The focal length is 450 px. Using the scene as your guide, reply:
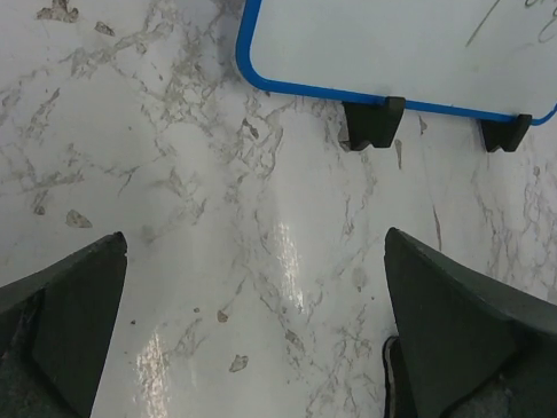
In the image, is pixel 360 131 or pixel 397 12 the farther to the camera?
pixel 360 131

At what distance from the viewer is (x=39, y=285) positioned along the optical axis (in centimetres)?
9.7

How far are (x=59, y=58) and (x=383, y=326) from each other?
234 mm

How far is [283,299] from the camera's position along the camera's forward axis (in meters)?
0.246

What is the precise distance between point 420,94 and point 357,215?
87 millimetres

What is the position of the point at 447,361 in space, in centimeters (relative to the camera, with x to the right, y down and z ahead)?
(3.7, 3.4, 10.3)

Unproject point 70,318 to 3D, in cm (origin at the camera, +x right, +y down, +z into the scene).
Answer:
(-4.9, 2.6, 10.5)

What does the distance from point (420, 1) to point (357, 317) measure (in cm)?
18.5

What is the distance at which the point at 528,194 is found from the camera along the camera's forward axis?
40.8 centimetres

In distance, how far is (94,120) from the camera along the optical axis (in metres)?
0.197

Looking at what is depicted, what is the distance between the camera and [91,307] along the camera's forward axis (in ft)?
0.384

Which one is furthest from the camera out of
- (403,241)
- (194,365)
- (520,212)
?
(520,212)

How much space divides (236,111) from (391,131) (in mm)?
92

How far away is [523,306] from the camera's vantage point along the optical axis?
3.76 inches

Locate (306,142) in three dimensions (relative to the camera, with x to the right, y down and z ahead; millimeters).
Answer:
(16, -40, 266)

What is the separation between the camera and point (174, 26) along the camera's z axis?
224 millimetres

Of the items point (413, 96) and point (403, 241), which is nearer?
point (403, 241)

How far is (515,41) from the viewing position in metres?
0.302

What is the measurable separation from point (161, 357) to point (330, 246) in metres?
0.115

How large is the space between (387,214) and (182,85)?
15.8 cm

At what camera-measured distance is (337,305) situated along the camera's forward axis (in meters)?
0.267

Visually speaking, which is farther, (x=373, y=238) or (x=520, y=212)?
(x=520, y=212)

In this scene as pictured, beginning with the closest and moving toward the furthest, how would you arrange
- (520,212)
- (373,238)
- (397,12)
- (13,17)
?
(13,17) < (397,12) < (373,238) < (520,212)
